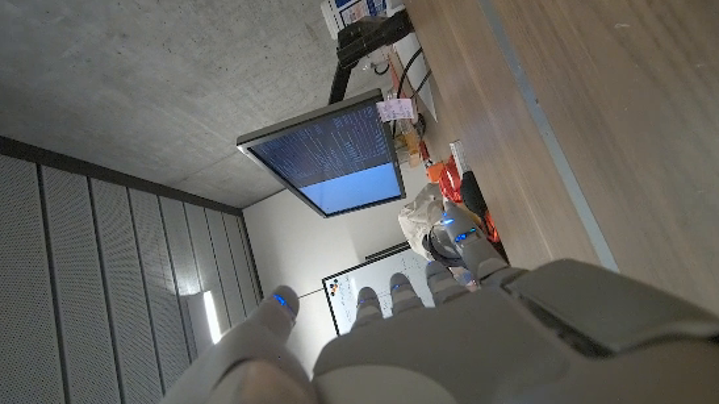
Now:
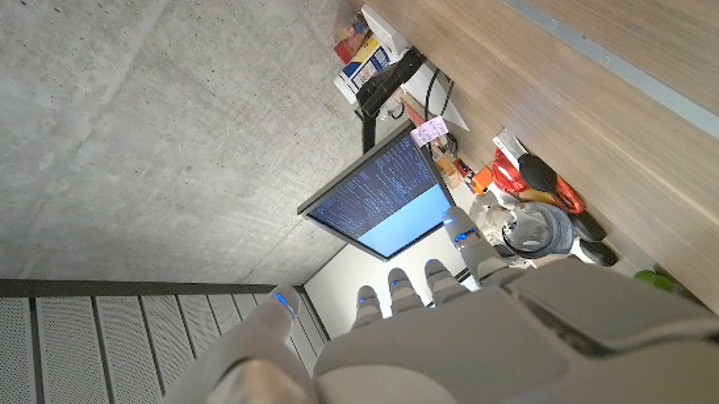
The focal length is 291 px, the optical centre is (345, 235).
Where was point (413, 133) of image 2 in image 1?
[379, 105]
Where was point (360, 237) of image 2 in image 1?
[303, 188]
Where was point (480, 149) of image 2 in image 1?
[441, 143]
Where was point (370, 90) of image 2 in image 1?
[353, 34]
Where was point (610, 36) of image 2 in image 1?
[555, 113]
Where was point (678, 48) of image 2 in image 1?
[597, 159]
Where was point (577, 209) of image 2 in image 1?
[495, 238]
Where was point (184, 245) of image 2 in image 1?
[106, 125]
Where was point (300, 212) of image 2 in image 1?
[241, 143]
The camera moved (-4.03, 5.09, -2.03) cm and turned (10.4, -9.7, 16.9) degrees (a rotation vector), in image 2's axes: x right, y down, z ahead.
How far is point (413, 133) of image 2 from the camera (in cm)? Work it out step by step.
Match in image 1: (379, 105)
Lens distortion: small, but non-square pixels can throw off triangulation
Estimated depth ≈ 70.8 cm
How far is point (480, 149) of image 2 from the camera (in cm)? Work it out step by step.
Match in image 1: (441, 143)
Lens distortion: small, but non-square pixels can throw off triangulation
Estimated depth ≈ 92.8 cm
